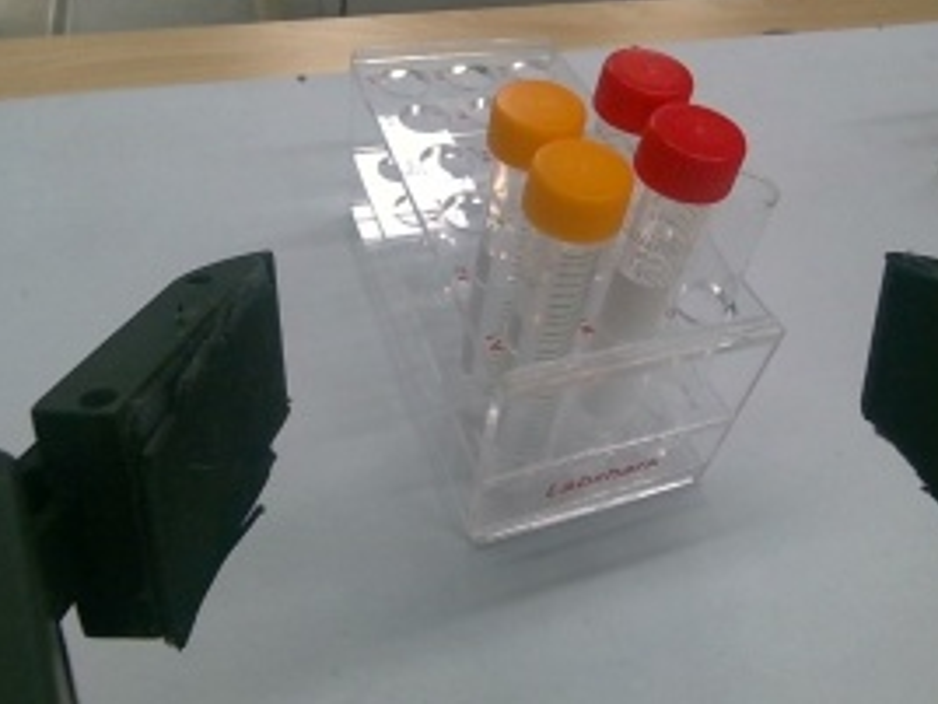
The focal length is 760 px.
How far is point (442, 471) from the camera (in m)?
0.234
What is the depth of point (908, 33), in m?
0.525
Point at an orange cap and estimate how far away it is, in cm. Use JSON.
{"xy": [575, 194], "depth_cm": 14.4}
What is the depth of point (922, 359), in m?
0.091
